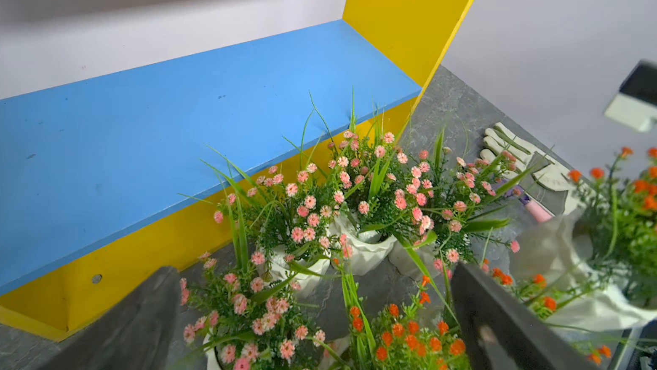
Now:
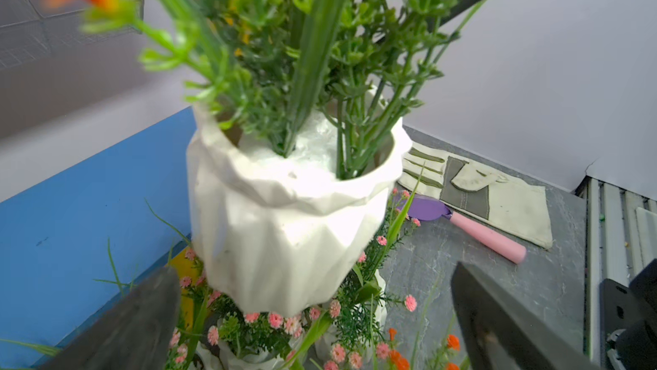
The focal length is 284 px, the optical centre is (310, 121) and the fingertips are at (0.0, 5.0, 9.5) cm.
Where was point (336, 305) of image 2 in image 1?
[457, 224]
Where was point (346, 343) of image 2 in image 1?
[460, 252]
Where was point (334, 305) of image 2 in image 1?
[450, 223]
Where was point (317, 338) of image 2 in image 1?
[430, 240]
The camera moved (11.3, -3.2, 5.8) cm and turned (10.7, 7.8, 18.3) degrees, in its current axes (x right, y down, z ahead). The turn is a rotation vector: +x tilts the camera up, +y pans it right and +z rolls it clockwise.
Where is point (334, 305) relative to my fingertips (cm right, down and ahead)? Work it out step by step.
Same point in image 1: (450, 223)
Lens distortion: small
Without the rotation = (450, 223) rotated by (-10.7, -7.8, -18.3) degrees = (446, 233)
Disparity in x = 446 - 334 = 112 px
Pixels from centre = 446 - 310 = 136 px
Depth = (focal length · move right - pixels from centre · move ahead) / disparity = (284 · 11.3 - 136 · 5.8) / 112 = (3209.2 - 788.8) / 112 = 2420.4 / 112 = 21.6 cm
Right of the camera ≈ 1.8 cm
Down from the camera ≈ 13.1 cm
From the fingertips = (right, down, depth) - fingertips = (1.8, 13.1, 21.6) - (0.0, 5.0, 9.5) = (1.8, 8.1, 12.1) cm
Between the fingers? no
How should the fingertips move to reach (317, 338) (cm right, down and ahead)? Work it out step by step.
Same point in image 1: (430, 240)
Lens distortion: small
Without the rotation = (430, 240) rotated by (-10.7, -7.8, -18.3) degrees = (435, 257)
Disparity in x = 435 - 317 = 118 px
Pixels from centre = 435 - 310 = 125 px
Depth = (focal length · move right - pixels from centre · move ahead) / disparity = (284 · 11.3 - 125 · 5.8) / 118 = (3209.2 - 725) / 118 = 2484.2 / 118 = 21.1 cm
Right of the camera ≈ 0.5 cm
Down from the camera ≈ 15.1 cm
From the fingertips = (right, down, depth) - fingertips = (0.5, 15.1, 21.1) - (0.0, 5.0, 9.5) = (0.5, 10.1, 11.6) cm
Between the fingers? no
